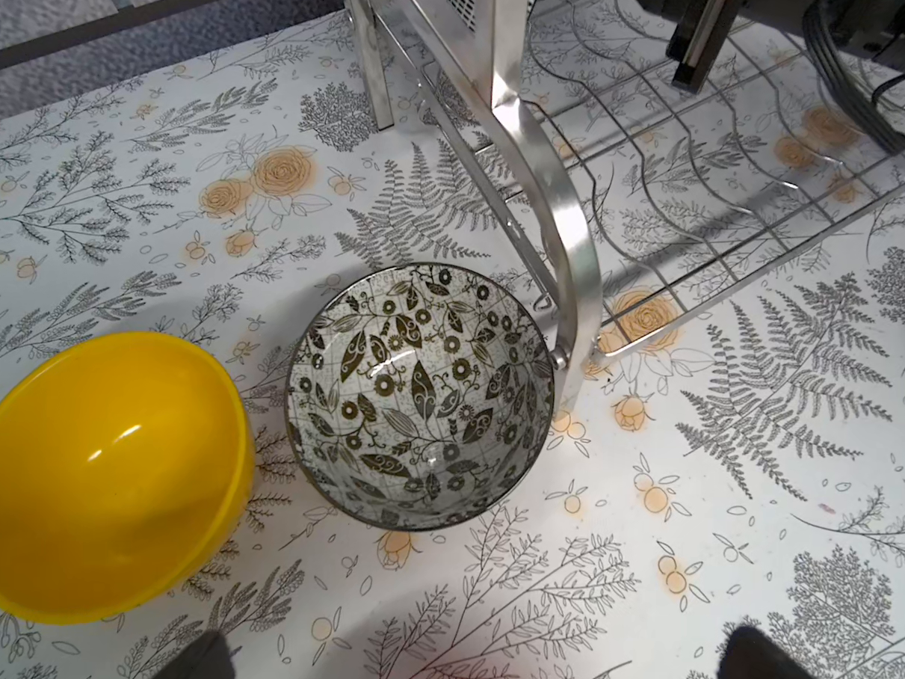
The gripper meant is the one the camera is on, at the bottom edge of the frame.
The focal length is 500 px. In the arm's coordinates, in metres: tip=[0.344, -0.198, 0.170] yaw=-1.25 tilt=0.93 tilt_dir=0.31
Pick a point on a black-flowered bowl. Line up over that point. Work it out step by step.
Black-flowered bowl: at (421, 373)
Where the gripper would land: (467, 642)
Error right in the picture ≈ -0.026 m
Error up in the picture ≈ 0.122 m
Picture right, in the arm's axes = (cos(yaw), sin(yaw)) = (cos(-1.25), sin(-1.25)) = (0.315, -0.949)
Picture up, in the arm's axes = (-sin(yaw), cos(yaw)) = (0.949, 0.315)
Move = error right × picture right + error up × picture up = -0.026 × (0.315, -0.949) + 0.122 × (0.949, 0.315) = (0.108, 0.063) m
New position = tip + move = (0.344, -0.198) + (0.108, 0.063) = (0.452, -0.135) m
Length of the move = √(0.108² + 0.063²) = 0.125 m
Lined up before the move (within 0.02 m)? 0.125 ≥ 0.02, so no
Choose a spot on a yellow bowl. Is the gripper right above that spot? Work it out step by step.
Yellow bowl: at (107, 472)
Where the gripper would land: (467, 642)
Error right in the picture ≈ -0.174 m
Error up in the picture ≈ 0.068 m
Picture right, in the arm's axes = (cos(yaw), sin(yaw)) = (cos(-1.25), sin(-1.25)) = (0.315, -0.949)
Picture up, in the arm's axes = (-sin(yaw), cos(yaw)) = (0.949, 0.315)
Move = error right × picture right + error up × picture up = -0.174 × (0.315, -0.949) + 0.068 × (0.949, 0.315) = (0.010, 0.187) m
New position = tip + move = (0.344, -0.198) + (0.010, 0.187) = (0.354, -0.011) m
Length of the move = √(0.010² + 0.187²) = 0.187 m
Lined up (within 0.02 m)? 0.187 ≥ 0.02, so no
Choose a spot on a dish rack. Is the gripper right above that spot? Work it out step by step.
Dish rack: at (675, 189)
Where the gripper would land: (467, 642)
Error right in the picture ≈ 0.140 m
Error up in the picture ≈ 0.256 m
Picture right, in the arm's axes = (cos(yaw), sin(yaw)) = (cos(-1.25), sin(-1.25)) = (0.315, -0.949)
Picture up, in the arm's axes = (-sin(yaw), cos(yaw)) = (0.949, 0.315)
Move = error right × picture right + error up × picture up = 0.140 × (0.315, -0.949) + 0.256 × (0.949, 0.315) = (0.287, -0.052) m
New position = tip + move = (0.344, -0.198) + (0.287, -0.052) = (0.631, -0.250) m
Length of the move = √(0.287² + (-0.052)²) = 0.292 m
Lined up (within 0.02 m)? 0.292 ≥ 0.02, so no
